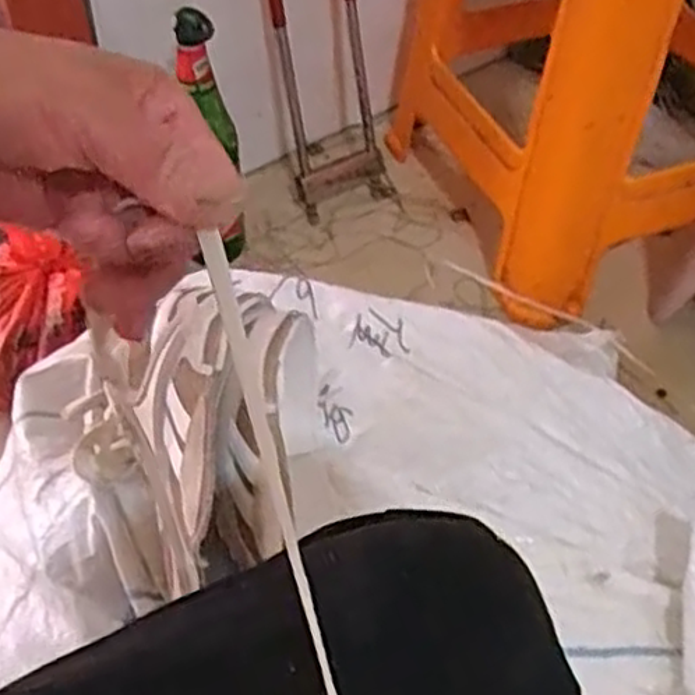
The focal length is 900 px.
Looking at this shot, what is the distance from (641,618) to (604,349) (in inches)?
11.08

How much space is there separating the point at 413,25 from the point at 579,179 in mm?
364

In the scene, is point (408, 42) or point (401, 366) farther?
point (408, 42)

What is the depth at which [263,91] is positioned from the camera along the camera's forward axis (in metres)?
1.041

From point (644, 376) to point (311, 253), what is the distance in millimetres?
362

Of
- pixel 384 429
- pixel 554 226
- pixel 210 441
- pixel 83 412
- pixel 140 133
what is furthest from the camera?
pixel 554 226

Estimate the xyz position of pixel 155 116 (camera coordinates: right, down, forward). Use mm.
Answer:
(-56, -67, 257)

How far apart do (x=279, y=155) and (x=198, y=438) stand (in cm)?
58.2

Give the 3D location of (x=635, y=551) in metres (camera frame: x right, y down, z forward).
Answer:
(0.223, 0.158, 0.711)

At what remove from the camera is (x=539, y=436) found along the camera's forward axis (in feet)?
2.390

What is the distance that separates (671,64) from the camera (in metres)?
1.078

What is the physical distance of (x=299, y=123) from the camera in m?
1.096

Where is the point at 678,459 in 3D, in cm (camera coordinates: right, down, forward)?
(28.2, 9.5, 77.8)

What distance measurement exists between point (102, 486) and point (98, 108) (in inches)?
17.28

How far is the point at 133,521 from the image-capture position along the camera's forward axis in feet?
2.130

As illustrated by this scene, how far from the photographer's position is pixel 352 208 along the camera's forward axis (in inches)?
39.71

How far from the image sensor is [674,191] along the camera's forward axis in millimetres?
857

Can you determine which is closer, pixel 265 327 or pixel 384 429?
pixel 265 327

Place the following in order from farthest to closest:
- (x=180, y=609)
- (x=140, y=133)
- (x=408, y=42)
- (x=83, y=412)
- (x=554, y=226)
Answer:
(x=408, y=42) > (x=554, y=226) > (x=83, y=412) > (x=180, y=609) > (x=140, y=133)

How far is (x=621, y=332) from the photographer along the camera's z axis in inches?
35.36

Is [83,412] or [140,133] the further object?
[83,412]

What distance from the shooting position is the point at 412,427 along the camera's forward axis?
747 mm

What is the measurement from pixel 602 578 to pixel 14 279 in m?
0.562
